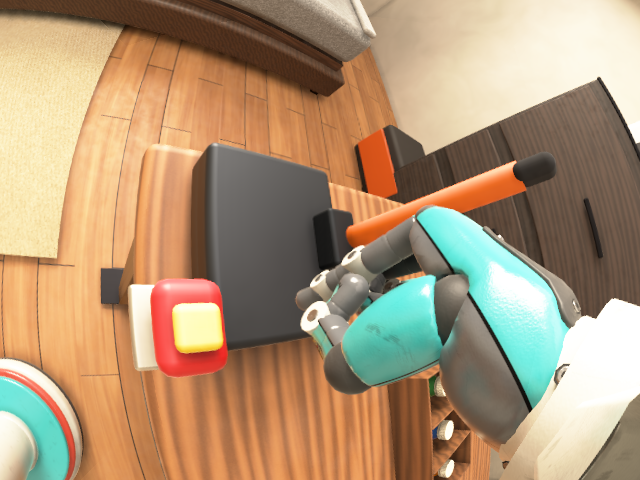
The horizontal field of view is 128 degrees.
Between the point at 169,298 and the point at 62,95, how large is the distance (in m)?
1.182

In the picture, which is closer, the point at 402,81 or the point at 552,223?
the point at 552,223

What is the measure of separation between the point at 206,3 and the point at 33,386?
60.80 inches

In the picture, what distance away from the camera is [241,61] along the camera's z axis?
4.358 feet

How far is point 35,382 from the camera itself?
400mm

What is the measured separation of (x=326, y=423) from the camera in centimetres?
26.1

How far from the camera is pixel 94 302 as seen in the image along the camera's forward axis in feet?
2.190

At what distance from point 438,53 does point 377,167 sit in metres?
1.531

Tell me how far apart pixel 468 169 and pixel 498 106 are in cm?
105.3

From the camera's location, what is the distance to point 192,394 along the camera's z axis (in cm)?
18.8

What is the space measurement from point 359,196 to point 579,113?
1190 millimetres

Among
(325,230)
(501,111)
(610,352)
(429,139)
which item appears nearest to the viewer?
(610,352)

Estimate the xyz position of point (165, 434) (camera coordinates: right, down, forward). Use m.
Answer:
(-0.119, 0.150, 0.163)

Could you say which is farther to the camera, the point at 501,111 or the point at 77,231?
the point at 501,111

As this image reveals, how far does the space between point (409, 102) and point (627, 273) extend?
2190mm

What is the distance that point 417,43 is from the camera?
2.214m

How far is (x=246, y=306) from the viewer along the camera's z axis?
0.625 ft

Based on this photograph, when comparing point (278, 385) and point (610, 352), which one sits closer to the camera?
point (610, 352)

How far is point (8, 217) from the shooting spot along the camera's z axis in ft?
1.620

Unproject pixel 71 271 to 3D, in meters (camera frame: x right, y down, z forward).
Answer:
(-0.753, 0.095, 0.637)

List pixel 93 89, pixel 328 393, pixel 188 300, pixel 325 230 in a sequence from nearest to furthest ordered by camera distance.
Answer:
pixel 188 300, pixel 325 230, pixel 328 393, pixel 93 89

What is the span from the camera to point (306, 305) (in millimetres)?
110

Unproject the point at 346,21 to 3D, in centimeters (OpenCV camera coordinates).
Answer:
(13.7, -113.2, 118.4)
